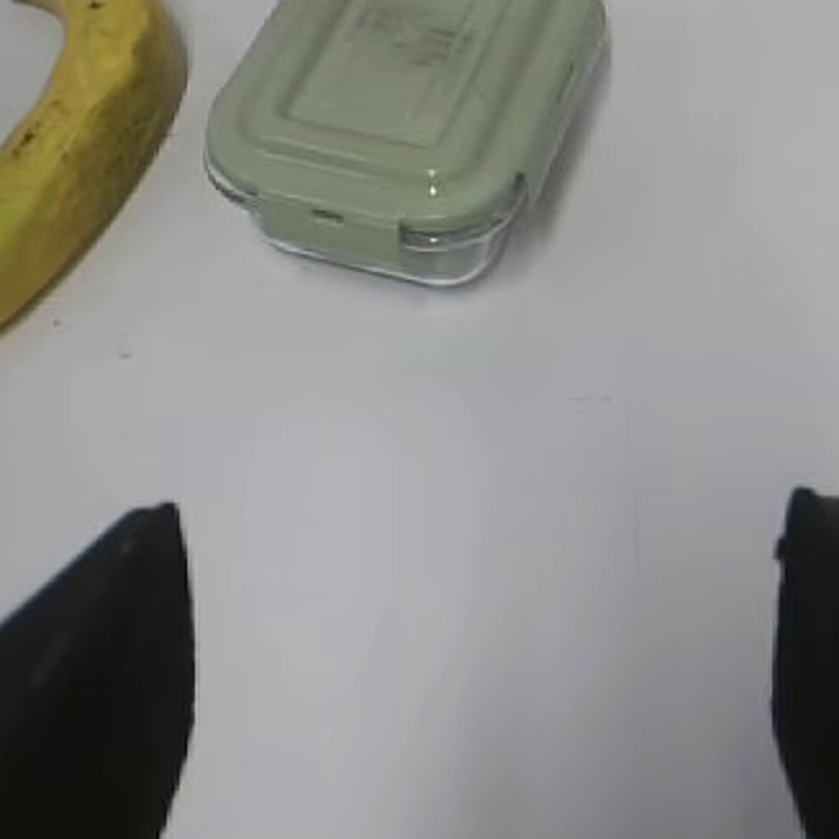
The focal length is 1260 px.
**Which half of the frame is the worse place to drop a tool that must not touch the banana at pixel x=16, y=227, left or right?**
Left

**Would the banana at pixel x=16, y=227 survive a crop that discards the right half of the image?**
Yes

